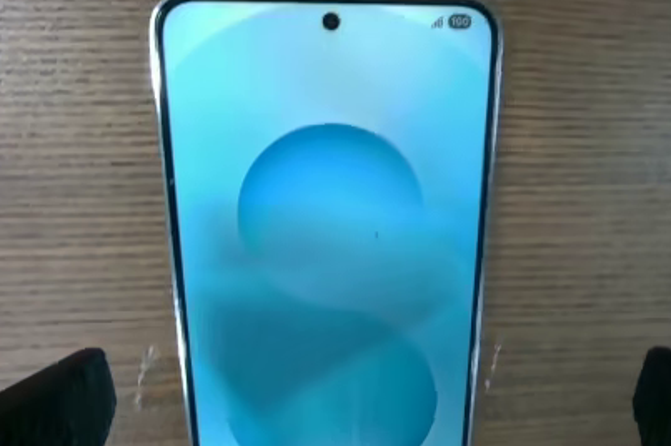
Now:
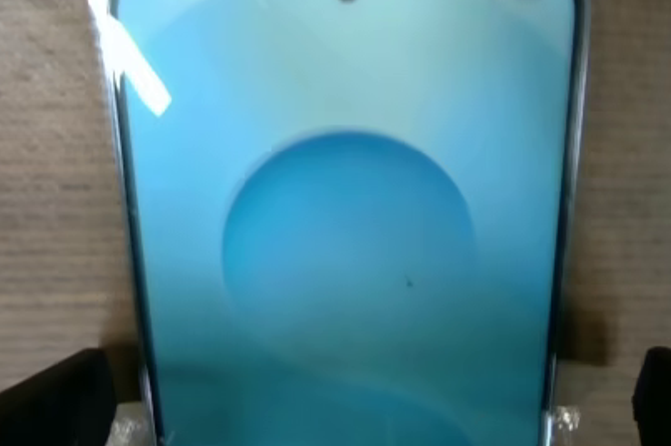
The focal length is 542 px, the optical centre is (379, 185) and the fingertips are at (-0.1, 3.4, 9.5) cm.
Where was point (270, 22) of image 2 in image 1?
[276, 45]
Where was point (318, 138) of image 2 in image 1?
[311, 128]
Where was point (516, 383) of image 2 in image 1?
[453, 311]
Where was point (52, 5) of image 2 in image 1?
[108, 26]
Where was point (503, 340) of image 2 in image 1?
[442, 279]
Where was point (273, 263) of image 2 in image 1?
[277, 219]
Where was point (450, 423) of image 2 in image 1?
[404, 339]
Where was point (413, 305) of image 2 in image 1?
[378, 252]
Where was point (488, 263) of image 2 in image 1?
[432, 222]
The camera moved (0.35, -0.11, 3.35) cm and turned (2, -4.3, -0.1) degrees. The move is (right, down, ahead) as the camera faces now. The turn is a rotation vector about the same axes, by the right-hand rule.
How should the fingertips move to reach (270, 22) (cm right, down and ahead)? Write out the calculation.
In image 1: (276, 45)
Lens distortion: small
With the camera's turn undone = (276, 45) rotated by (-2, 4.3, 0.1) degrees = (319, 66)
Shift in x = 319 − 270 = 49 px
Pixels from centre = 319 − 379 = -60 px
Depth = (focal length × move right − pixels from centre × move ahead) ÷ shift = (542 × 0.35 − (-60) × 3.35) ÷ 49 = (189.7 − (-201)) ÷ 49 = 390.7 ÷ 49 = 8.0 cm
Right of the camera = (x − centre x) × depth ÷ focal length = (270 − 379) × 8.0 ÷ 542 = -1.6 cm
Down from the camera = (y − centre y) × depth ÷ focal length = (22 − 185) × 8.0 ÷ 542 = -2.4 cm
From the fingertips = (right, down, depth) − fingertips = (-1.6, -2.4, 8.0) − (-0.1, 3.4, 9.5) = (-1.5, -5.8, -1.5) cm
Would closing now pinch that exact spot? no
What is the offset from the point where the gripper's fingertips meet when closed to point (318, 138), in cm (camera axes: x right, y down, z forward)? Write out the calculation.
In image 1: (311, 128)
Lens distortion: small
With the camera's turn undone = (311, 128) rotated by (-2, 4.3, 0.1) degrees = (352, 147)
Shift in x = 352 − 318 = 34 px
Pixels from centre = 352 − 379 = -27 px
Depth = (focal length × move right − pixels from centre × move ahead) ÷ shift = (542 × 0.35 − (-27) × 3.35) ÷ 34 = (189.7 − (-90.45)) ÷ 34 = 280.15 ÷ 34 = 8.2 cm
Right of the camera = (x − centre x) × depth ÷ focal length = (318 − 379) × 8.2 ÷ 542 = -0.9 cm
Down from the camera = (y − centre y) × depth ÷ focal length = (138 − 185) × 8.2 ÷ 542 = -0.7 cm
From the fingertips = (right, down, depth) − fingertips = (-0.9, -0.7, 8.2) − (-0.1, 3.4, 9.5) = (-0.8, -4.1, -1.3) cm
Would closing now pinch that exact spot? no
